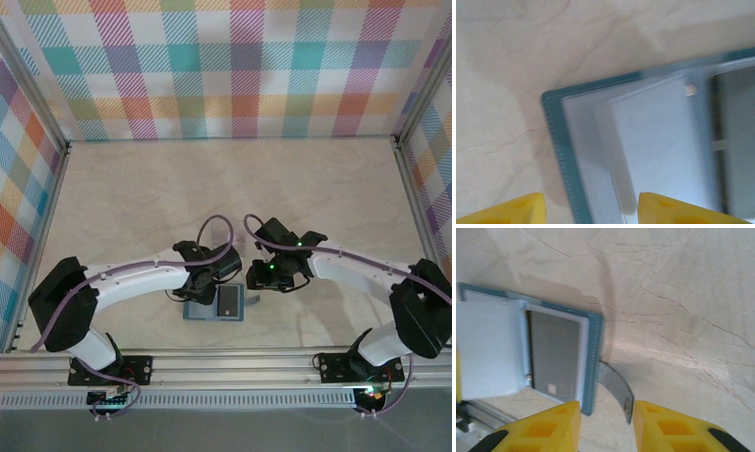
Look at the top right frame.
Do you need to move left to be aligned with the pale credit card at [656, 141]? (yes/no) no
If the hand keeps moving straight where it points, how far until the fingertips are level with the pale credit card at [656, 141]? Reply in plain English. Along the tool axis, the pale credit card at [656, 141] sits beyond the tool tip by 4.2 cm.
